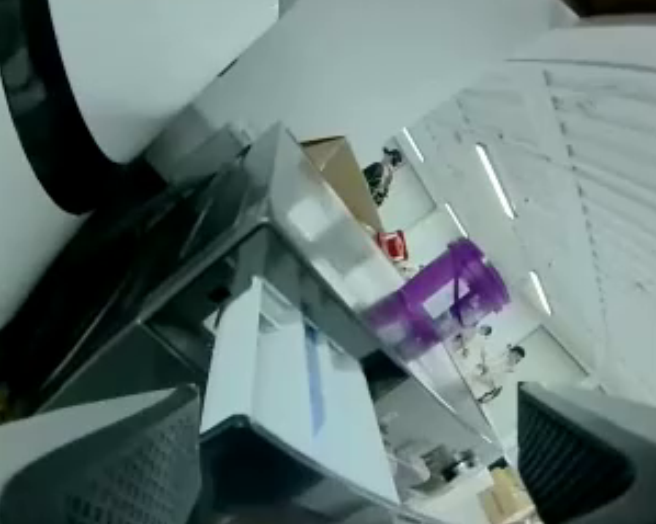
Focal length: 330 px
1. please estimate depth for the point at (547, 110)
230 cm.
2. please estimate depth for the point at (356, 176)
138 cm.
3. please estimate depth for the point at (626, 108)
152 cm.
